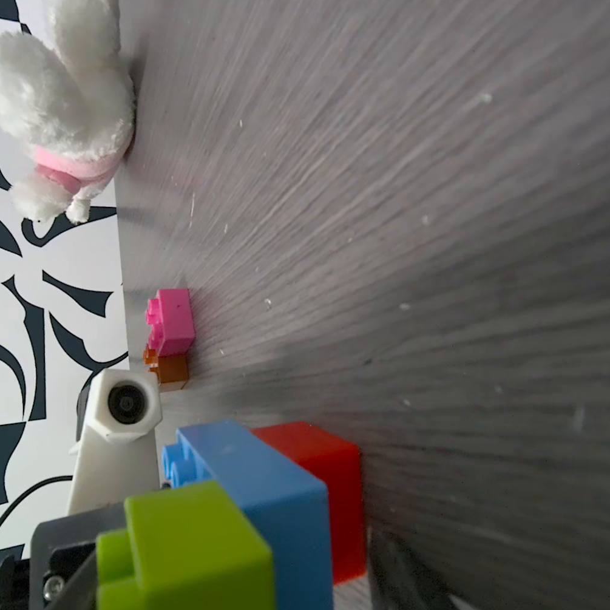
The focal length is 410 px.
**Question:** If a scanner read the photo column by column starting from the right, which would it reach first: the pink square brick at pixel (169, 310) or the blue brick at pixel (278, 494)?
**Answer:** The blue brick

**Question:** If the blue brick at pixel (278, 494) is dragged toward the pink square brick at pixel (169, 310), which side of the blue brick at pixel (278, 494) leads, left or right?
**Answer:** Left

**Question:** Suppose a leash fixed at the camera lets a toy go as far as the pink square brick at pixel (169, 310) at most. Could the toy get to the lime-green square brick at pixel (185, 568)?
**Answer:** Yes

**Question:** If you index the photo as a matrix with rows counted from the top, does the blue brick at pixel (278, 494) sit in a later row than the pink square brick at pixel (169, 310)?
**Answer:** Yes

